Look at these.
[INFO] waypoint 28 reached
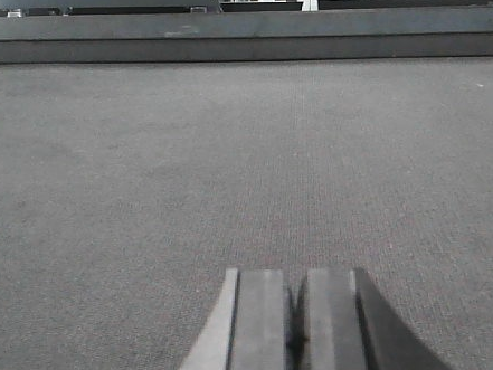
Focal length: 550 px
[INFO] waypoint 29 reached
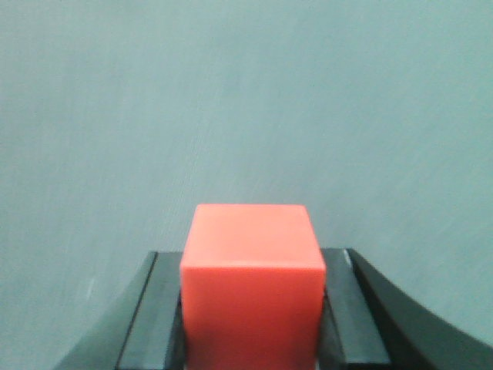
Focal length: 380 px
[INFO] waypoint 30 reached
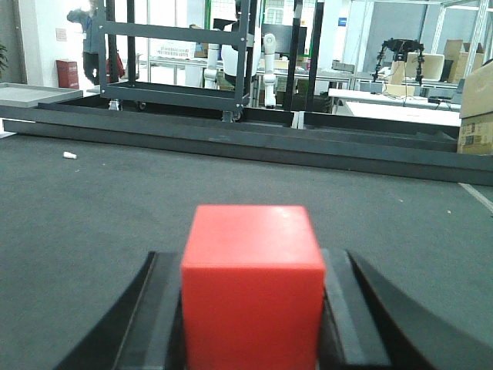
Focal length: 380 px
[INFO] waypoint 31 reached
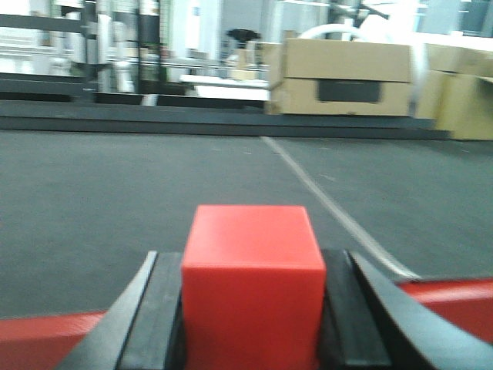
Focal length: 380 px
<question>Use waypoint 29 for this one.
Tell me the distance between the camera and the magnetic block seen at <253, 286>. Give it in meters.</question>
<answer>~0.089 metres</answer>
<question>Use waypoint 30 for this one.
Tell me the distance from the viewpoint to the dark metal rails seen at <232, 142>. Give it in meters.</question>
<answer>~1.020 metres</answer>
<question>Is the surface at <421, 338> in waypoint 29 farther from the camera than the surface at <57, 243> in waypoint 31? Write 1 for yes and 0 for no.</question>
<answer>0</answer>
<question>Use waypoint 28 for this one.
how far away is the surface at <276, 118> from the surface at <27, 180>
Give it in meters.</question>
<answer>~0.280 metres</answer>
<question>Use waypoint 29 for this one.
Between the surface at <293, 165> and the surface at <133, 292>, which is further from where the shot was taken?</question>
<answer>the surface at <293, 165></answer>
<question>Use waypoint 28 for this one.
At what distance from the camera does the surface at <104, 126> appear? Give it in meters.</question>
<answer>~0.666 metres</answer>
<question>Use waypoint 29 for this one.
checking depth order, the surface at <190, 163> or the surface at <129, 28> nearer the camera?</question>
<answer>the surface at <190, 163></answer>
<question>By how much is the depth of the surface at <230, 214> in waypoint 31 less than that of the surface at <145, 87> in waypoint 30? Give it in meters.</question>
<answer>1.817 metres</answer>
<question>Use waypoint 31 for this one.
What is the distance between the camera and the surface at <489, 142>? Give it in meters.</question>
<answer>~1.417 metres</answer>
